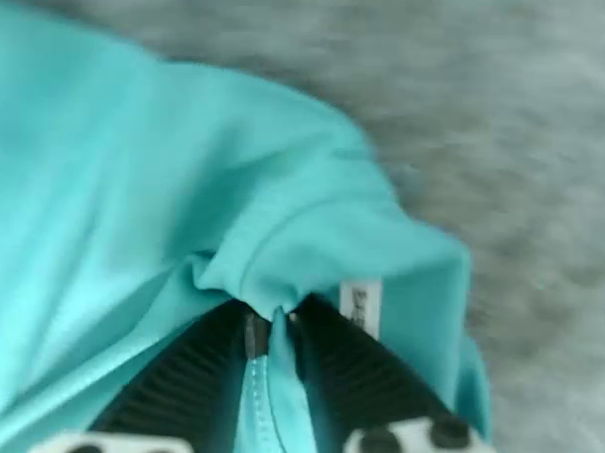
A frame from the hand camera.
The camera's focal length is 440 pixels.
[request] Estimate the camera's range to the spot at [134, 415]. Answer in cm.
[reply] about 8.3 centimetres
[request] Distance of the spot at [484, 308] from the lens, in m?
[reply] about 0.123 metres
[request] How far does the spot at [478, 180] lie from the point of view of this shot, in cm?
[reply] about 10.3 centimetres
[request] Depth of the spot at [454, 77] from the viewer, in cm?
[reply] about 9.0 centimetres
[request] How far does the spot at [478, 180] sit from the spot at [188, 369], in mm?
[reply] about 77 millimetres
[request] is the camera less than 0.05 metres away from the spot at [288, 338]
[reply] no
